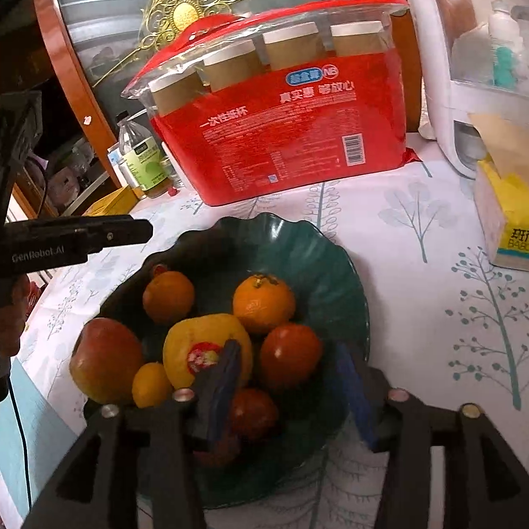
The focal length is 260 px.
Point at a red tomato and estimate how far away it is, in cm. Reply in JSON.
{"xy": [291, 355], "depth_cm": 13.4}
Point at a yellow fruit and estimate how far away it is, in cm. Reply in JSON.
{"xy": [204, 347], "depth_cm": 12.1}
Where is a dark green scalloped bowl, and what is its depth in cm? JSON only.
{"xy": [323, 258], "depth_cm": 18.7}
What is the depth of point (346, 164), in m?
0.278
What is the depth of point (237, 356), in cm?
10.4
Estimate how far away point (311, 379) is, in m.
0.139
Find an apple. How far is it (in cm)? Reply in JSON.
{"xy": [105, 359], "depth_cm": 13.6}
